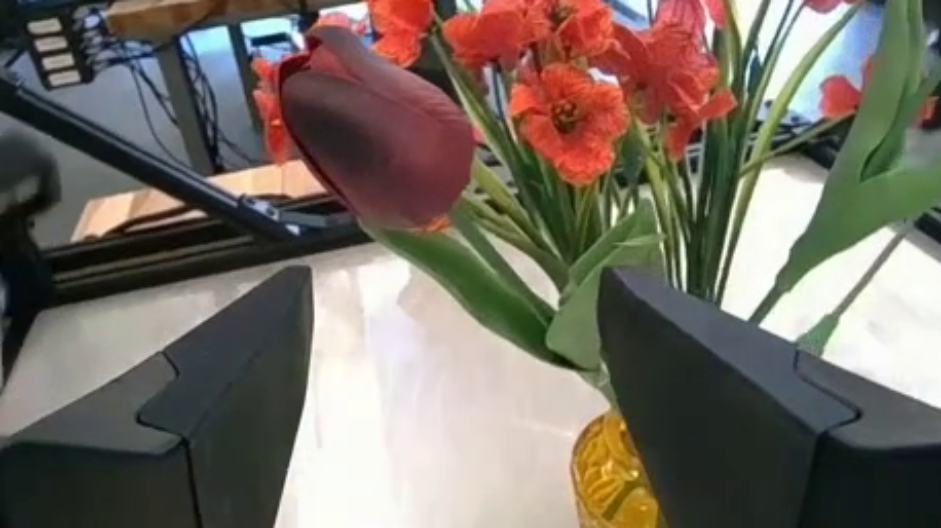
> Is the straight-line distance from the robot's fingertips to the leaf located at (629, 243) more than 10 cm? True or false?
False
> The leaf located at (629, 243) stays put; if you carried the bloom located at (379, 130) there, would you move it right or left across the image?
Right
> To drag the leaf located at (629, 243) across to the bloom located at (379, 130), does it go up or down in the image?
Up
